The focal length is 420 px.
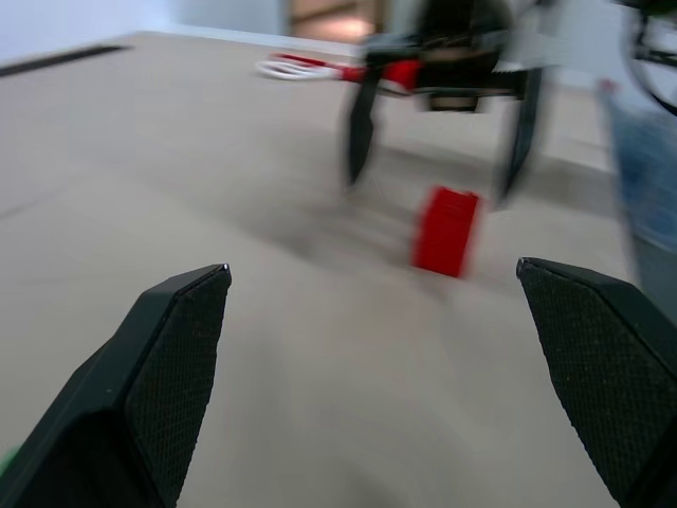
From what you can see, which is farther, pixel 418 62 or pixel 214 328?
pixel 418 62

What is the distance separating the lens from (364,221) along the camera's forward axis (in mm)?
269

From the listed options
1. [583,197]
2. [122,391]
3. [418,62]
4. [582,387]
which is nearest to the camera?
[122,391]

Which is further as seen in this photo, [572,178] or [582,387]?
[572,178]

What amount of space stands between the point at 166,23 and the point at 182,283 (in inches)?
38.24

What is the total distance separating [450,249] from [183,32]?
0.81m

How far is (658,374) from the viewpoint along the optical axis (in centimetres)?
6.0

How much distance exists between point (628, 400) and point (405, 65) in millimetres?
218

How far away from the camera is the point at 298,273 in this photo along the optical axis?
0.757ft

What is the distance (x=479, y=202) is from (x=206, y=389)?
17.8 cm

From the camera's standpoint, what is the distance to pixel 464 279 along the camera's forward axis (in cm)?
23.0

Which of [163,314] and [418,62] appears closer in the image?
[163,314]

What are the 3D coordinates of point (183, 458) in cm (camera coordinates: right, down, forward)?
(-2.7, 3.6, 7.2)

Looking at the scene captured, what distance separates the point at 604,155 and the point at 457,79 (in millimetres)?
224

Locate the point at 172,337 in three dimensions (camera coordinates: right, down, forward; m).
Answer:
(-0.028, 0.014, 0.069)

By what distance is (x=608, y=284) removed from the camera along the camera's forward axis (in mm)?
76

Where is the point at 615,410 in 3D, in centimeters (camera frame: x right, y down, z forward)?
(4.5, 2.6, 6.8)

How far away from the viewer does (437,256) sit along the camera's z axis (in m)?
0.23

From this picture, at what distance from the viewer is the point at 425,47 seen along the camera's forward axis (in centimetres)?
23.4

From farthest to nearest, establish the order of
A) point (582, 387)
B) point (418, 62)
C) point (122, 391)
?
1. point (418, 62)
2. point (582, 387)
3. point (122, 391)

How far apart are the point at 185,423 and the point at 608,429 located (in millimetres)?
73

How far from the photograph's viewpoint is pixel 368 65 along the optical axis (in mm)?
242

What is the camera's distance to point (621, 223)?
0.938ft
